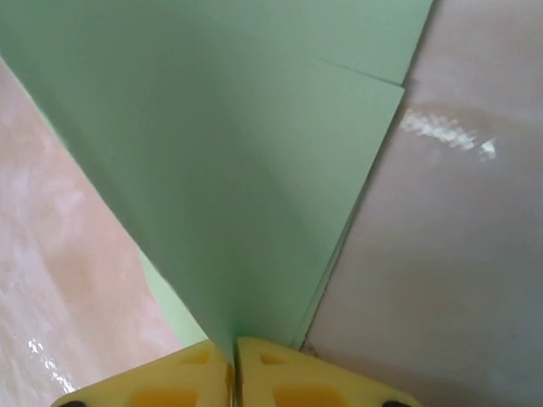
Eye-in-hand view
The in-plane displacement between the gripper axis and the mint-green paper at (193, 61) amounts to 0.3 inches left and 2.3 inches up.
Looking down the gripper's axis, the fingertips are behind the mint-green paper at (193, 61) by 0.7 inches.
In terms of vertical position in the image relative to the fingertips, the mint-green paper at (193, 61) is further up.
